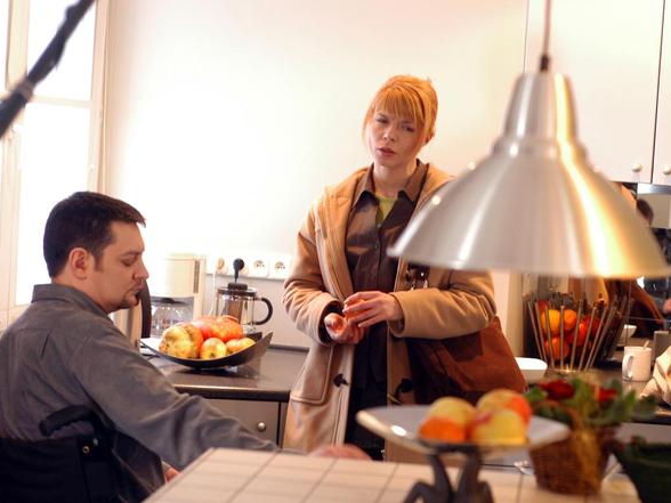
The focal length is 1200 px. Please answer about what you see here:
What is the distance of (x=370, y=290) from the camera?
299cm

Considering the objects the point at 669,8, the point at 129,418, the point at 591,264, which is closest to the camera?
the point at 591,264

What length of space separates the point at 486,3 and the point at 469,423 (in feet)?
8.06

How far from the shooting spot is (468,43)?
3715 mm

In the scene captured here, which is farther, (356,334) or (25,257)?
(25,257)

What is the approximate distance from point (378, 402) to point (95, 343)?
0.89m

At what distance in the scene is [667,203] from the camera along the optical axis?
12.0ft

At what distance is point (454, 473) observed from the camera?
1957 mm

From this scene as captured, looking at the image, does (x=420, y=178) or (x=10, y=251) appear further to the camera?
(x=10, y=251)

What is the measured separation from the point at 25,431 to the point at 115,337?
0.79 ft

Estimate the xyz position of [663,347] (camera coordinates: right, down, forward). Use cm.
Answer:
(100, 29, 364)

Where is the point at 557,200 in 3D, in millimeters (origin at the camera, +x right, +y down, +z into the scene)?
(239, -55, 1285)

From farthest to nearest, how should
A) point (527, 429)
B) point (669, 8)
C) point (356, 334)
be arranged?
point (669, 8)
point (356, 334)
point (527, 429)

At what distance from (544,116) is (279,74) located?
8.41ft

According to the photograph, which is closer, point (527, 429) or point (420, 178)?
point (527, 429)

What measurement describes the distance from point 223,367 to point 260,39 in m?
1.12

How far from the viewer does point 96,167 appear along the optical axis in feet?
12.8

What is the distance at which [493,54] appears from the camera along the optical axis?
12.1 ft

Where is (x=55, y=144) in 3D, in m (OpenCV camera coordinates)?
(-0.89, -0.34, 3.81)

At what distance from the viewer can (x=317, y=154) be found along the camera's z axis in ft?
12.6

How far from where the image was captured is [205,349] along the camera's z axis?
3.31 meters

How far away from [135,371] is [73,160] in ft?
5.84

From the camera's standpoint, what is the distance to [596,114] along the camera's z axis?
3.54 meters
